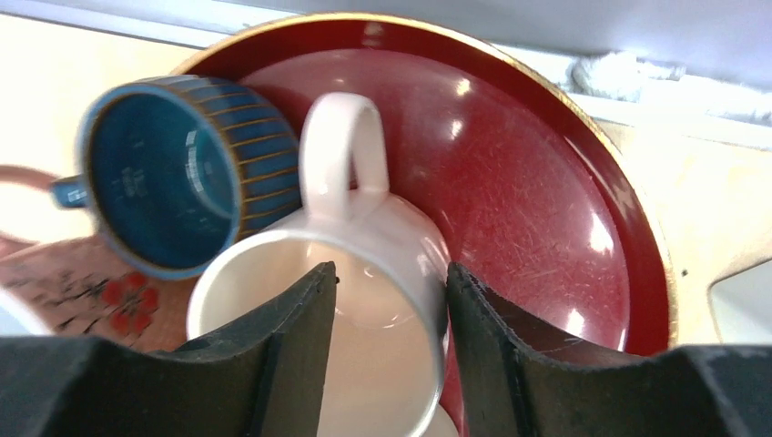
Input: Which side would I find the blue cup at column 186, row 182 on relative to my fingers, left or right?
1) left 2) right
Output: 1
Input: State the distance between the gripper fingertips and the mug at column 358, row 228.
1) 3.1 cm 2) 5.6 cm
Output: 1
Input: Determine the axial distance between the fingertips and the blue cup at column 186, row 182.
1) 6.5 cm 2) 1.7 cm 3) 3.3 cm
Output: 1
